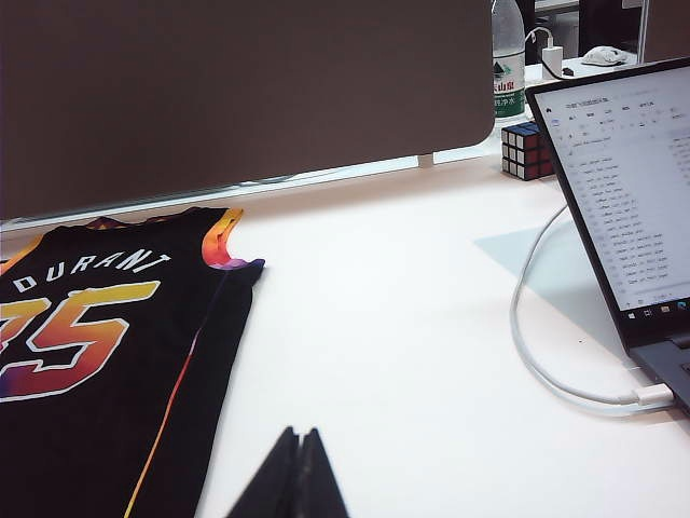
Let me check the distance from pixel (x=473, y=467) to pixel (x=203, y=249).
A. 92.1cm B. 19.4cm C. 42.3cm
C. 42.3cm
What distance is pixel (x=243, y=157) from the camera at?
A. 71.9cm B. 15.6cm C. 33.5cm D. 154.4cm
A. 71.9cm
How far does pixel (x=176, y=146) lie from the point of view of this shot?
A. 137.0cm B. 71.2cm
B. 71.2cm
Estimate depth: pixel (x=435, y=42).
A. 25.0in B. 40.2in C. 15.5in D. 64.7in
A. 25.0in
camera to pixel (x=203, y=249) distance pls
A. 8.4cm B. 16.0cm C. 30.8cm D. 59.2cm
D. 59.2cm
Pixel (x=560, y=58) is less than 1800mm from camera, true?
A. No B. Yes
B. Yes
